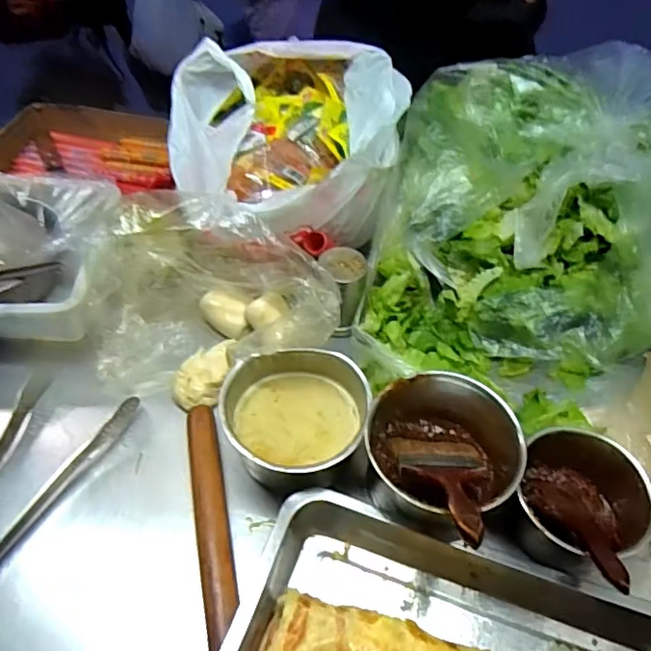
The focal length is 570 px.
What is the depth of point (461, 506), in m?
0.527
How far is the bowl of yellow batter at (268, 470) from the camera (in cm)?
61.7
